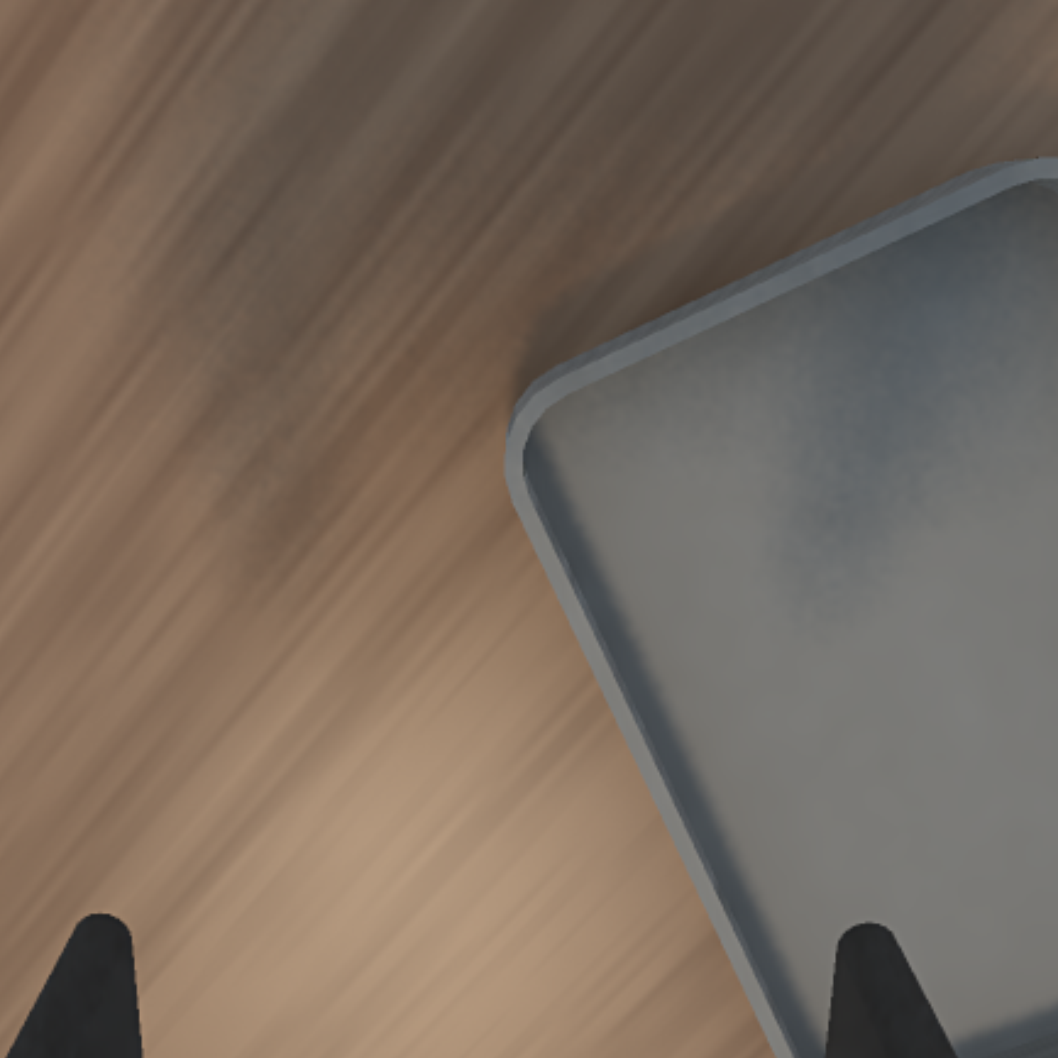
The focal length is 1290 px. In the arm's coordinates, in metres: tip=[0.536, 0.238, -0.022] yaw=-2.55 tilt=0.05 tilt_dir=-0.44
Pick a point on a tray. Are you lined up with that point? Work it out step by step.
Tray: pixel (924, 624)
Going straight down, the gripper lands at: (494, 754)
Error right in the picture ≈ 0.060 m
Error up in the picture ≈ 0.023 m
Picture right, in the arm's axes = (cos(yaw), sin(yaw)) = (cos(-2.55), sin(-2.55)) = (-0.830, -0.558)
Picture up, in the arm's axes = (-sin(yaw), cos(yaw)) = (0.558, -0.830)
Move = error right × picture right + error up × picture up = 0.060 × (-0.830, -0.558) + 0.023 × (0.558, -0.830) = (-0.037, -0.053) m
Goal = tip + move = (0.536, 0.238) + (-0.037, -0.053) = (0.499, 0.185) m
Length of the move = √((-0.037)² + (-0.053)²) = 0.065 m
Lined up (within 0.02 m)? 0.065 ≥ 0.02, so no
